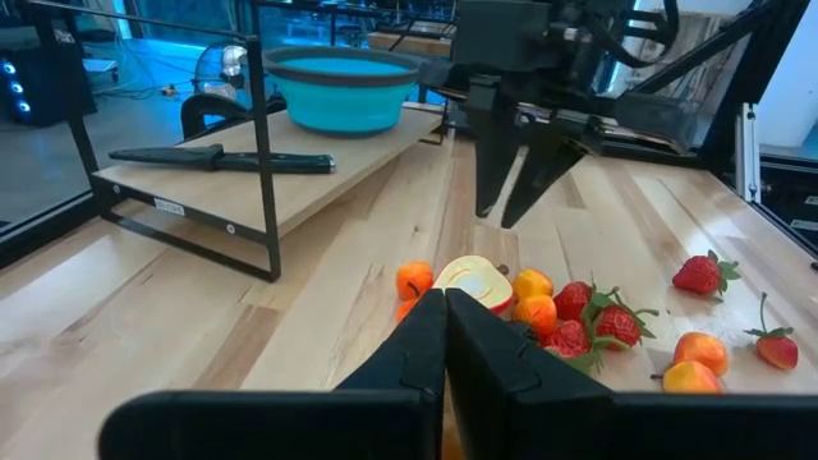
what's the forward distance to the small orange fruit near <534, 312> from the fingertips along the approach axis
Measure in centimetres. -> 16.3
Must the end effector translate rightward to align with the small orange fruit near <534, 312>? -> yes
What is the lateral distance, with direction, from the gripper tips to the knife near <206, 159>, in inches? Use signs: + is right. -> -8.2
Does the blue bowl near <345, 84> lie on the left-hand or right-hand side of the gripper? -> left
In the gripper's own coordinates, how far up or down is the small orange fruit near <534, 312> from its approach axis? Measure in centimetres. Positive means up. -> -9.8
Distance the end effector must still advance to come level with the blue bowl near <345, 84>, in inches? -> 14.9
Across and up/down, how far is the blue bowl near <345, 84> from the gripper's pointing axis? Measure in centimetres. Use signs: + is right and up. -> -8.3, 5.5
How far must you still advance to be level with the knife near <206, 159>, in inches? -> 11.7
